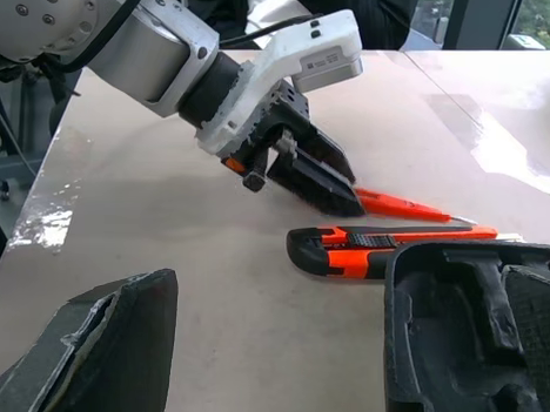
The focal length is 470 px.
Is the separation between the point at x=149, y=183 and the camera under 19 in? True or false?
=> True.
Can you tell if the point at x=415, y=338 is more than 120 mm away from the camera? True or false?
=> True.
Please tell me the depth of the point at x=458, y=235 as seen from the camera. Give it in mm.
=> 280 mm or so.
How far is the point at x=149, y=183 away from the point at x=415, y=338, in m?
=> Straight line: 0.213 m.
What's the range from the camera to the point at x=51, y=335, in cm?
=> Depth: 6.6 cm.
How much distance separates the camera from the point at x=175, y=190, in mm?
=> Around 333 mm.
